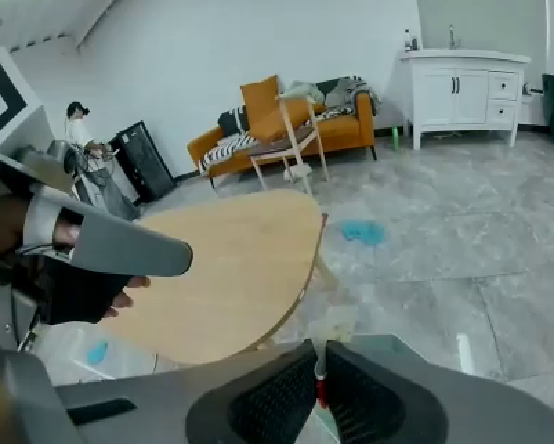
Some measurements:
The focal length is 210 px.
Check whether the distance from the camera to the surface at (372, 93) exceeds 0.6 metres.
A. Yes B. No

A

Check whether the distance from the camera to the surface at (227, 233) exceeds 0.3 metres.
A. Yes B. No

A

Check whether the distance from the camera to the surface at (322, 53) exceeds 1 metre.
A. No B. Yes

B

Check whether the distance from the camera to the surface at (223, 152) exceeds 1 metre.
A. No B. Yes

B

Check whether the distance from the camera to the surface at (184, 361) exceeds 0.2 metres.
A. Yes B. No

A

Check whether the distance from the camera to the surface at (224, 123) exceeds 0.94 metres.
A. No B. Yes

B

